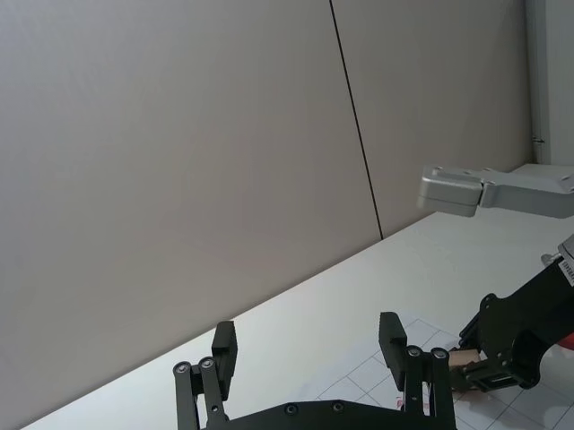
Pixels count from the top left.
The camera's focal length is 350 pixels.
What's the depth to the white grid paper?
About 0.360 m.
